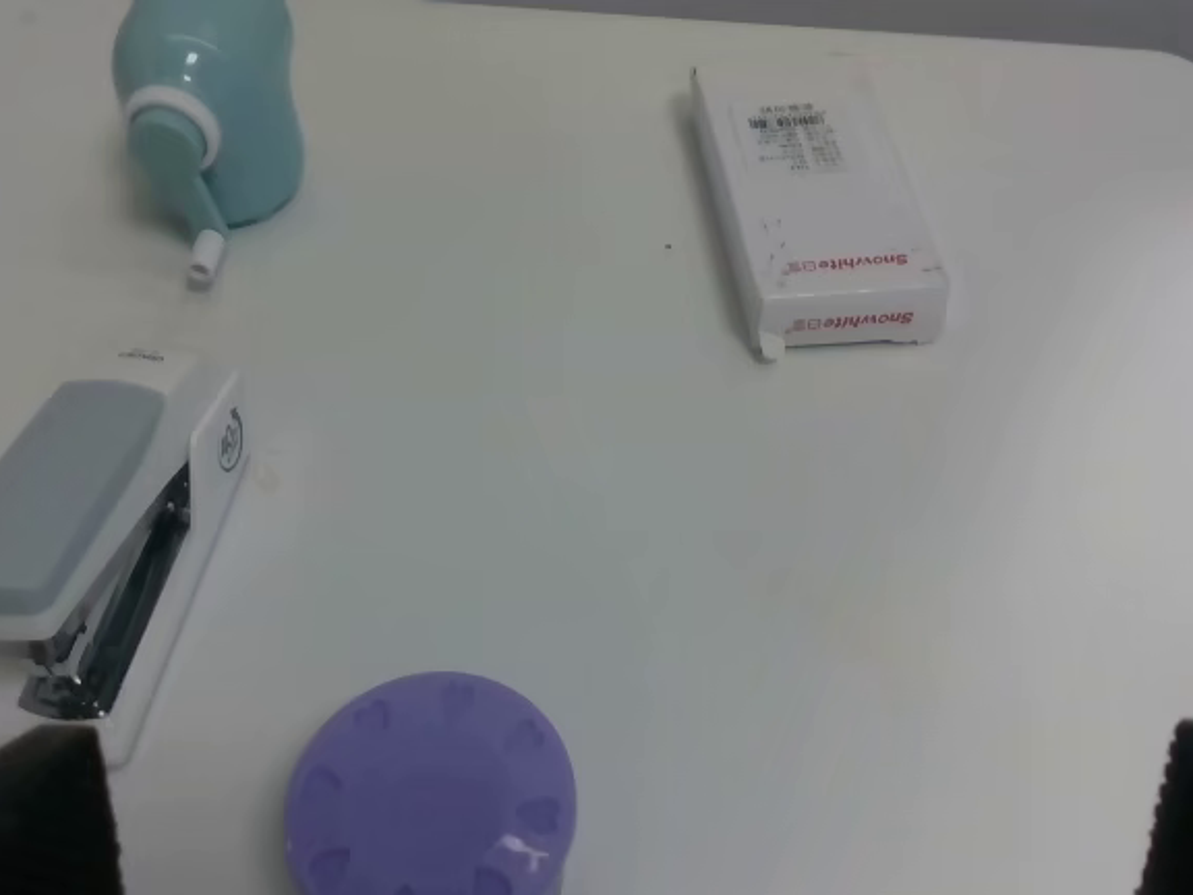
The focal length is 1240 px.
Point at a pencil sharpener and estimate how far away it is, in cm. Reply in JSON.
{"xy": [214, 106], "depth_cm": 47.8}
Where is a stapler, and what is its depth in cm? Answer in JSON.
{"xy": [88, 539], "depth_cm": 35.6}
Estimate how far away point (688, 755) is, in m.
0.393
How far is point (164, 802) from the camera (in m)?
0.382
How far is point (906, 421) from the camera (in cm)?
47.7
